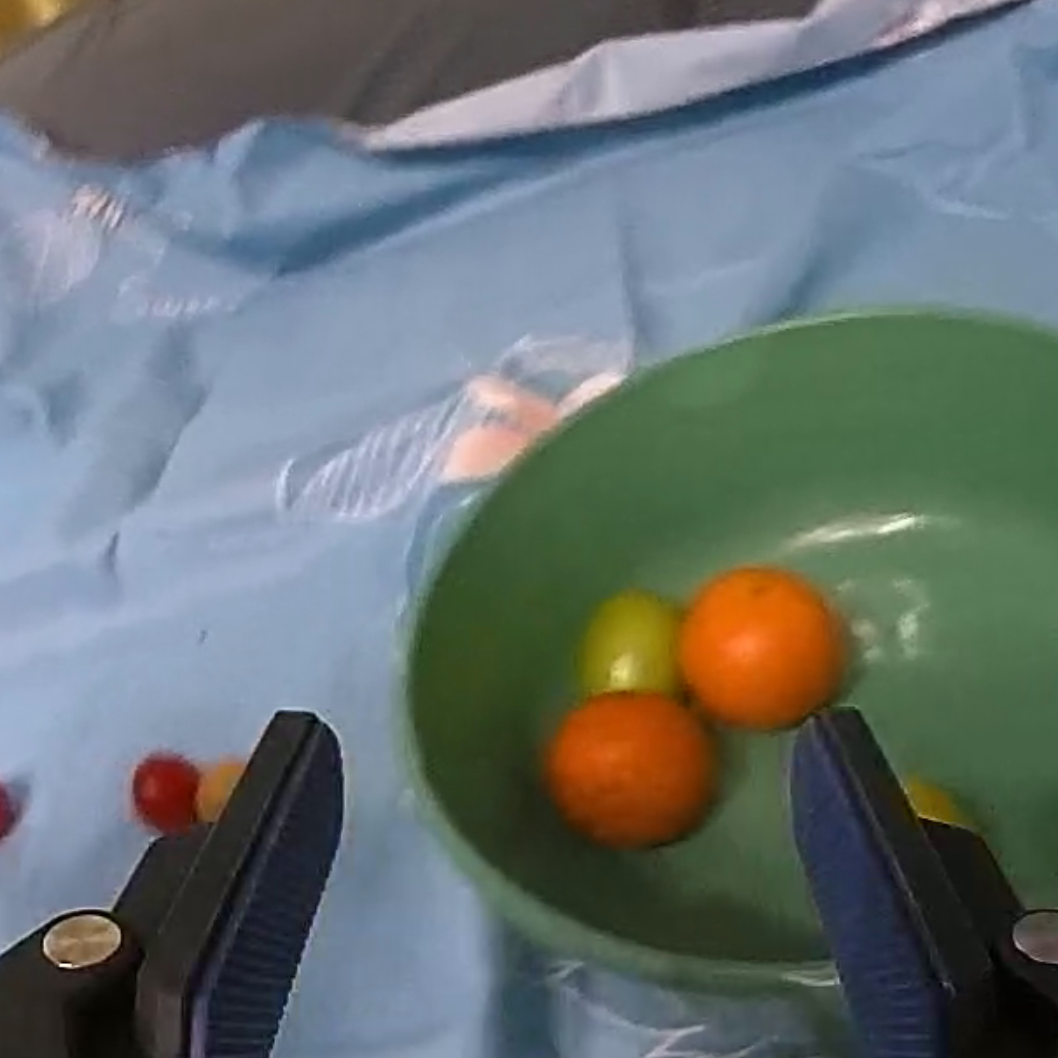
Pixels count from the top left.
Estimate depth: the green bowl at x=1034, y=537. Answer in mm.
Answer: about 295mm
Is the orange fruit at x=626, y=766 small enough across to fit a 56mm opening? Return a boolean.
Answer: true
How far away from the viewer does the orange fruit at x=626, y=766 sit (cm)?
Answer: about 27cm
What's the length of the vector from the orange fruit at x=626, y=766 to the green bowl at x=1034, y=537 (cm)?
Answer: about 14cm
